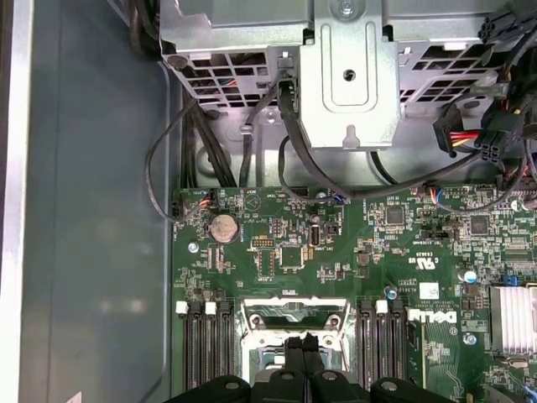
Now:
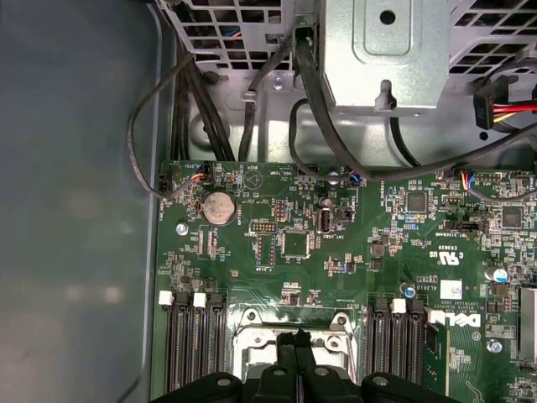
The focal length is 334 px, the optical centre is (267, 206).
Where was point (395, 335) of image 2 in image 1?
[381, 332]
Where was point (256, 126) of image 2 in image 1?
[253, 154]
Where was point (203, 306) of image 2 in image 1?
[214, 313]
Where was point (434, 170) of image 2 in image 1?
[408, 187]
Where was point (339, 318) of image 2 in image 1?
[332, 320]
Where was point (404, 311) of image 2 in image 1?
[386, 310]
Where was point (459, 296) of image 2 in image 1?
[436, 296]
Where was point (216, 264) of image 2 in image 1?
[223, 277]
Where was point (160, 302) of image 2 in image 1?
[177, 311]
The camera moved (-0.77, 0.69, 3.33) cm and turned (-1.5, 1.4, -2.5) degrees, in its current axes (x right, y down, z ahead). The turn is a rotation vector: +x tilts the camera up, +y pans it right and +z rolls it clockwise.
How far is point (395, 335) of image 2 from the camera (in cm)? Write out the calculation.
Match in image 1: (381, 332)
Lens distortion: small
Without the rotation = (381, 332) rotated by (1.5, -1.4, 2.5) degrees = (366, 326)
Disparity in x = 366 - 395 = -29 px
Pixels from centre = 366 - 267 = 99 px
Depth = (focal length · move right - pixels from centre · move ahead) / disparity = (334 · (-0.77) - 99 · 3.33) / (-29) = (-257.18 - 329.67) / (-29) = -586.85 / (-29) = 20.2 cm
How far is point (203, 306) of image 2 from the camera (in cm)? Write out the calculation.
Match in image 1: (214, 313)
Lens distortion: small
Without the rotation = (214, 313) rotated by (1.5, -1.4, 2.5) degrees = (202, 301)
Disparity in y = 301 - 306 = -5 px, too small to triangulate
Depth ≈ 19.3 cm
